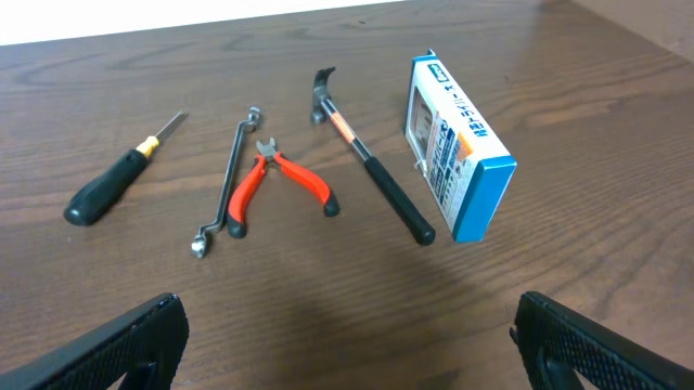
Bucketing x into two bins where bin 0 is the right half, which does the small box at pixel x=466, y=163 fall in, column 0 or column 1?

column 0

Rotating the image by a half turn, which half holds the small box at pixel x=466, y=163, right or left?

left

